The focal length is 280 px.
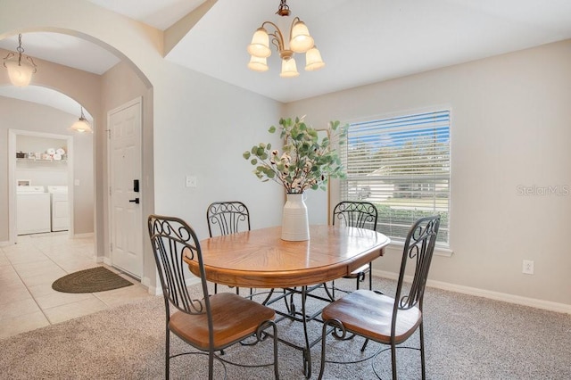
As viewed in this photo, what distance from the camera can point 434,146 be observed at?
121 inches

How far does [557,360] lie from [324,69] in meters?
3.20

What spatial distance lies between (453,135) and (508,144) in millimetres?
480

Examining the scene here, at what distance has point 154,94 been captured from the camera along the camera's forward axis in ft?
9.22

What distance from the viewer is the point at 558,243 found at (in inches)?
96.0

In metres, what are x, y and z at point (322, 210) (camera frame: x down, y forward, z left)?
(0.29, 4.02, -0.53)

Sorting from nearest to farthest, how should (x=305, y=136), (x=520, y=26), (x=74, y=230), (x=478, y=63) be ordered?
(x=305, y=136) → (x=520, y=26) → (x=478, y=63) → (x=74, y=230)

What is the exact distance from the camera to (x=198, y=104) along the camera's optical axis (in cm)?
321

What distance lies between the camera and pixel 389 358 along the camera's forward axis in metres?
1.82

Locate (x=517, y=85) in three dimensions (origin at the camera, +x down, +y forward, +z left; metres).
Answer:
(-0.97, 2.59, -2.16)

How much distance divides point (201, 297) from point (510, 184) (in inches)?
126

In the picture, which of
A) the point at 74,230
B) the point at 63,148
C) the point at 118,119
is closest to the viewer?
the point at 118,119

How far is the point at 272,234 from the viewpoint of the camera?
2129mm

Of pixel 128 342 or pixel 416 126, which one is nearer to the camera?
pixel 128 342

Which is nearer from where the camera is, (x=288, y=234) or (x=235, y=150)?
(x=288, y=234)

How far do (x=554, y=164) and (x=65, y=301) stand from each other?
184 inches

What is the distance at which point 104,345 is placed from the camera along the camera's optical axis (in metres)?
1.94

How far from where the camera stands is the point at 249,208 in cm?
387

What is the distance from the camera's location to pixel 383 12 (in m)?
2.42

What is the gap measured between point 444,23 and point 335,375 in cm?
284

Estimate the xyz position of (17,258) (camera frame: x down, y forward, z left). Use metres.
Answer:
(1.02, 4.17, 4.01)

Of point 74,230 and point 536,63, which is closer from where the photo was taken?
point 536,63

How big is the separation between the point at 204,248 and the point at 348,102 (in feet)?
9.32
